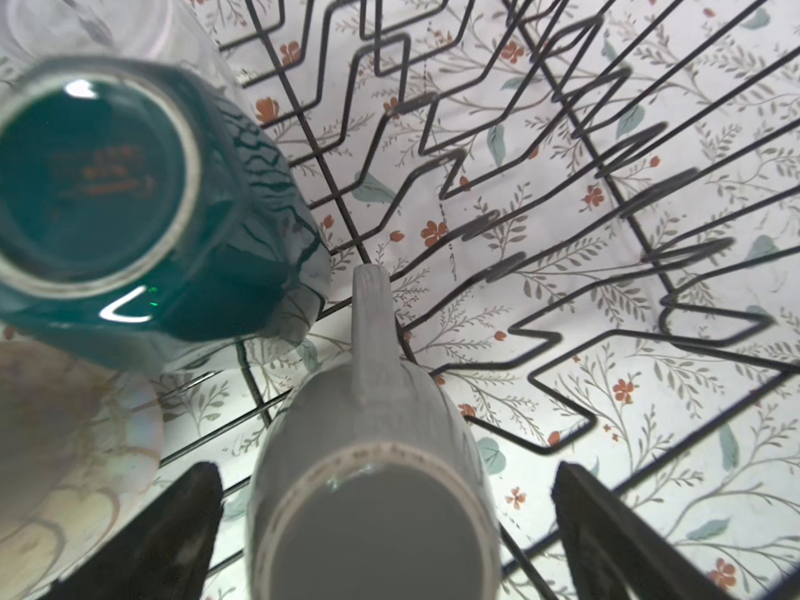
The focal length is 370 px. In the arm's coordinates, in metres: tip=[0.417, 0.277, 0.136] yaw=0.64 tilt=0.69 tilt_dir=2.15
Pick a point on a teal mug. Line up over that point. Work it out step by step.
Teal mug: pixel (93, 198)
Spot straight below the gripper: (380, 422)
Gap right in the picture ≈ -0.066 m
Gap up in the picture ≈ 0.060 m
Picture right, in the arm's axes = (cos(yaw), sin(yaw)) = (cos(0.64), sin(0.64)) = (0.802, 0.597)
Picture up, in the arm's axes = (-sin(yaw), cos(yaw)) = (-0.597, 0.802)
Move = gap right × picture right + gap up × picture up = -0.066 × (0.802, 0.597) + 0.060 × (-0.597, 0.802) = (-0.089, 0.009) m
New position = tip + move = (0.417, 0.277) + (-0.089, 0.009) = (0.328, 0.286) m
Length of the move = √((-0.089)² + 0.009²) = 0.089 m
Lined up before moving (within 0.02 m)? 0.089 ≥ 0.02, so no
